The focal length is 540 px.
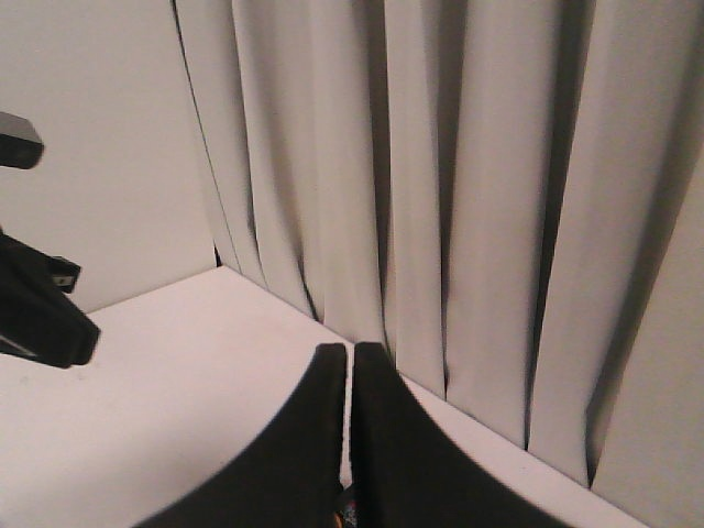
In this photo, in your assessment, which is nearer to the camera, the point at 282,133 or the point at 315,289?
the point at 282,133

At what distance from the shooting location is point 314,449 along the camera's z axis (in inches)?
2.89

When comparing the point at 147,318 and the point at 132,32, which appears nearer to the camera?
the point at 132,32

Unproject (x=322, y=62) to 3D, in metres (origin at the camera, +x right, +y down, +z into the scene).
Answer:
(-0.030, -0.222, 0.637)

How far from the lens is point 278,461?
0.230 feet

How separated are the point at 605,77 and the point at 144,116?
707 mm

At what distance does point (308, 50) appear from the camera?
680mm

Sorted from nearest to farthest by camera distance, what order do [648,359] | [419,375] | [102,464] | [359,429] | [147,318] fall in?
[359,429], [648,359], [102,464], [419,375], [147,318]

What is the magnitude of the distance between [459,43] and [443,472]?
0.52m

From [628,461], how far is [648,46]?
1.250ft

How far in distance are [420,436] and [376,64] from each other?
1.929ft

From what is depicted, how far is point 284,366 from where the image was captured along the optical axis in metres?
0.79

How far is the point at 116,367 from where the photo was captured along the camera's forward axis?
2.601 ft

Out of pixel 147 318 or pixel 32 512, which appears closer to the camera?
pixel 32 512

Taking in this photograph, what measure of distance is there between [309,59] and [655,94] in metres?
0.41

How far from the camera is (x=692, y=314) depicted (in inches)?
16.80

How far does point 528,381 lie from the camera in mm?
603

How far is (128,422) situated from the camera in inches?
27.43

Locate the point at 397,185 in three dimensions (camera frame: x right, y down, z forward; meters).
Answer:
(0.056, -0.075, 0.615)

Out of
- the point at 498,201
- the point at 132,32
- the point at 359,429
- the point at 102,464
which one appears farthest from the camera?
the point at 132,32

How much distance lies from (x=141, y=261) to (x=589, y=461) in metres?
0.75

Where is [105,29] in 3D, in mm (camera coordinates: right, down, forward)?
(-353, -322, 793)

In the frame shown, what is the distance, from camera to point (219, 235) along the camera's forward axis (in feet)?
3.35
